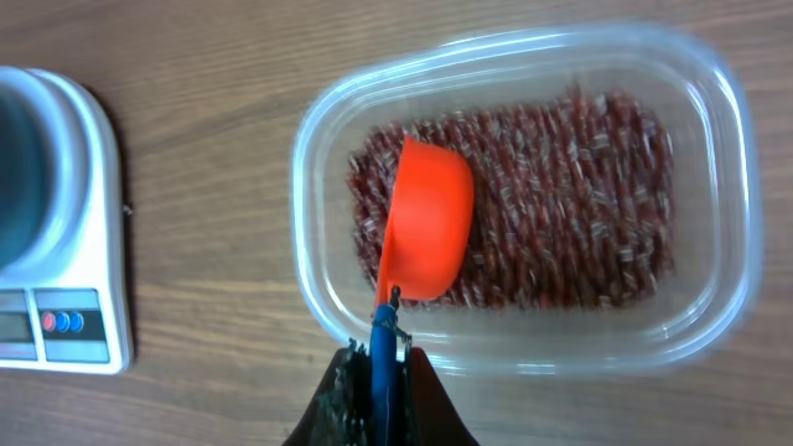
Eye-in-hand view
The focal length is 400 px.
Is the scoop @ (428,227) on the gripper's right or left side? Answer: Right
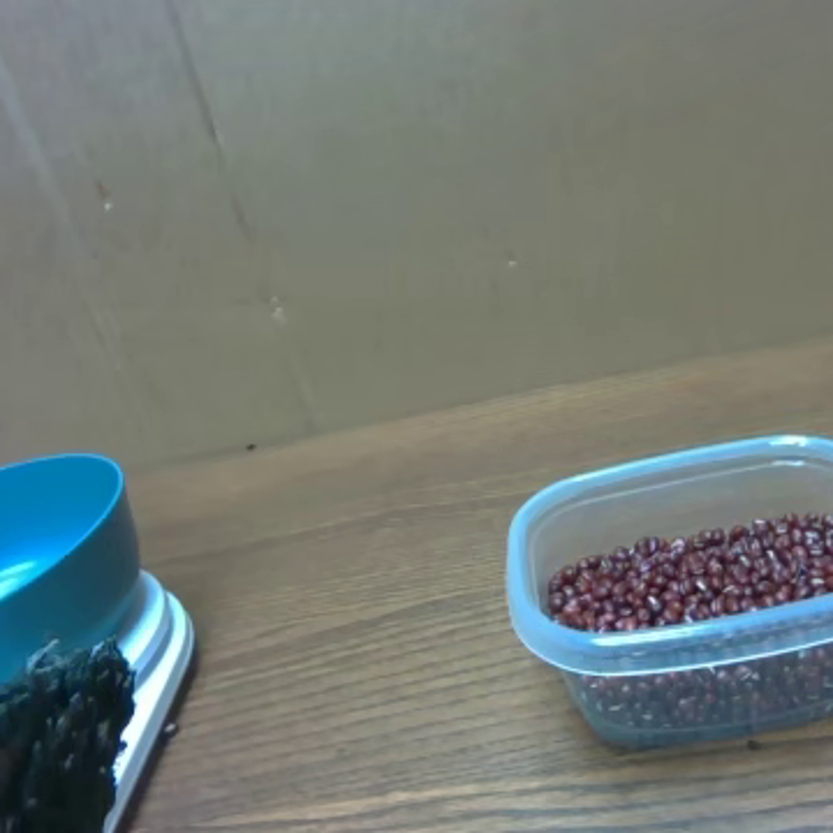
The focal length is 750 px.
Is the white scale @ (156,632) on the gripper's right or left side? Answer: Left
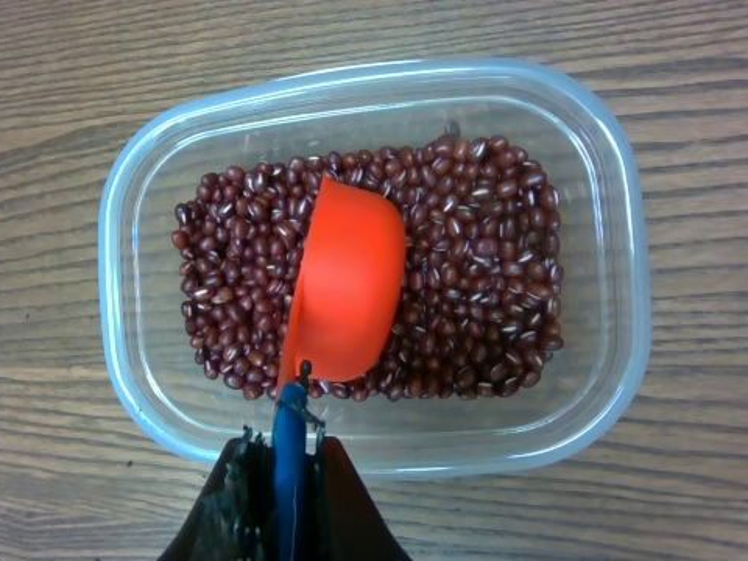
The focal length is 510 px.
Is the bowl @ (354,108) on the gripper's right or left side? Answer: Right
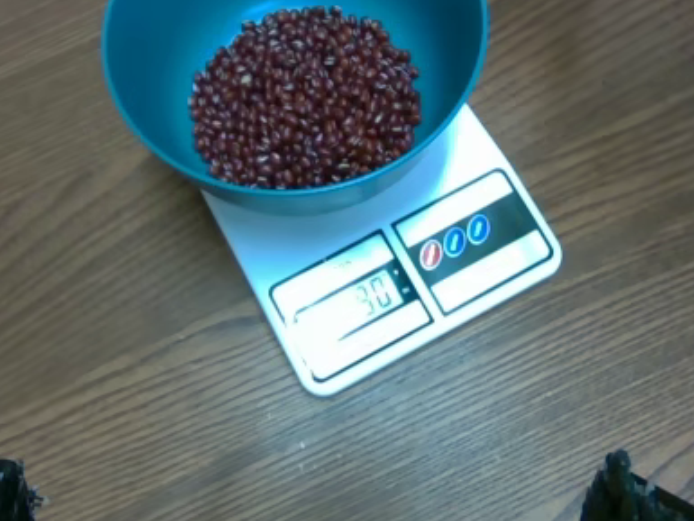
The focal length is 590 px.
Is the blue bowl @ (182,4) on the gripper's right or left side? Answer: Left
